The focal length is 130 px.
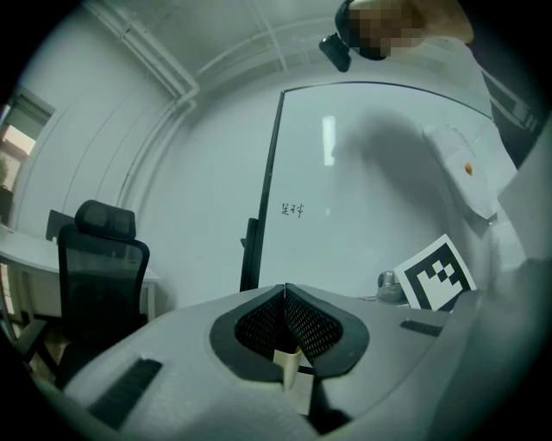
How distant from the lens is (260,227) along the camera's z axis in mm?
282

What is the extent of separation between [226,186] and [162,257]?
0.909 metres

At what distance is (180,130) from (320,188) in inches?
84.12

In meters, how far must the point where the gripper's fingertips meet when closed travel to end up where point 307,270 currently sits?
0.138

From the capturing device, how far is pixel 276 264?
0.834 ft

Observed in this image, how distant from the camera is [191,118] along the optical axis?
4.689 ft

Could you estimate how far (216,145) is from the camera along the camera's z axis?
104.6 centimetres

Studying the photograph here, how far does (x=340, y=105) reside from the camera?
0.303 m

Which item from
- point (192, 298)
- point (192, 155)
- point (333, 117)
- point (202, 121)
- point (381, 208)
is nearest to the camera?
point (381, 208)

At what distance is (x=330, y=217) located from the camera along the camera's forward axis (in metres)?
0.243

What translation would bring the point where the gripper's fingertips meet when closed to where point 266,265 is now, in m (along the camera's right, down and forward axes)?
(-0.034, 0.039, 0.150)

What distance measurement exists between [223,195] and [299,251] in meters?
0.726

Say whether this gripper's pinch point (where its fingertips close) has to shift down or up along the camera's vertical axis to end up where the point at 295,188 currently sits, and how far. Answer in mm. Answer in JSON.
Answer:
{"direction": "up", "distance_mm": 126}

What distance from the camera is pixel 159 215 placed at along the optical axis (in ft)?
3.660

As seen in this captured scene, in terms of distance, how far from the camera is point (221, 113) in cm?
127.2

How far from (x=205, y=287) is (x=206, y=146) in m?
1.261

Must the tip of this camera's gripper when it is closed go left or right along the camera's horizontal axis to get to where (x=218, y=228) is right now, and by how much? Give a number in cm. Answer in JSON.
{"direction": "left", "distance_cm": 37.2}

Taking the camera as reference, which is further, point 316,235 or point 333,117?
point 333,117

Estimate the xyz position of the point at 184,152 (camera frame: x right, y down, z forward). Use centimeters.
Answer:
(-118.3, -86.6, 130.7)

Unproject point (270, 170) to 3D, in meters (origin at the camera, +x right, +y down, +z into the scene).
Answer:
(-0.021, -0.125, 0.311)

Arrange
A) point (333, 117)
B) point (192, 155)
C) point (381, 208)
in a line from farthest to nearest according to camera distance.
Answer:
1. point (192, 155)
2. point (333, 117)
3. point (381, 208)

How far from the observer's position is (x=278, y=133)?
0.344m

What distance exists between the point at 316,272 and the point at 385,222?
0.162 m

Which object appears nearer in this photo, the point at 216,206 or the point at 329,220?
the point at 329,220

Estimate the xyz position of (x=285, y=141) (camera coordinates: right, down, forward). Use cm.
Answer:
(1.8, -22.0, 32.7)

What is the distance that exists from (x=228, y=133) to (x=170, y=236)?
42.37 inches
